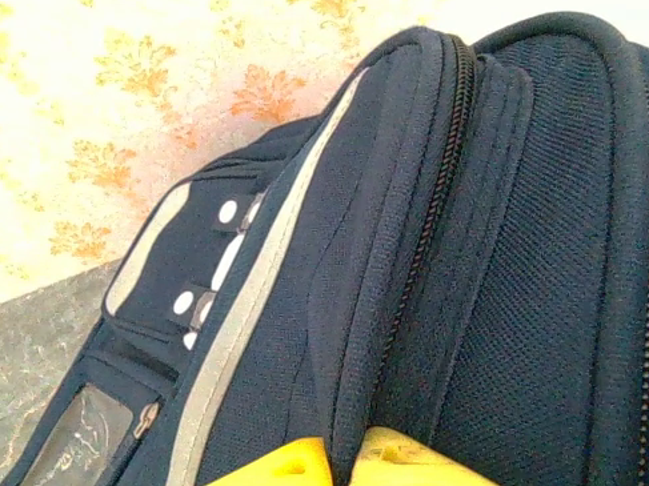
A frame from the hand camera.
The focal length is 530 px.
* **more distant: pixel [35, 316] or pixel [483, 15]:** pixel [35, 316]
* **farther of pixel [508, 293] and pixel [132, 24]:** pixel [132, 24]
* **estimated 3D distance, pixel [519, 318] to pixel [132, 24]:** 34 cm
* **pixel [519, 318] distance from viewpoint:** 9 cm
* **estimated 3D distance, pixel [35, 316] to pixel [508, 293]:** 51 cm
* **spatial distance pixel [21, 101] to pixel [483, 15]:** 33 cm
* **camera depth of pixel [21, 101]:** 37 cm
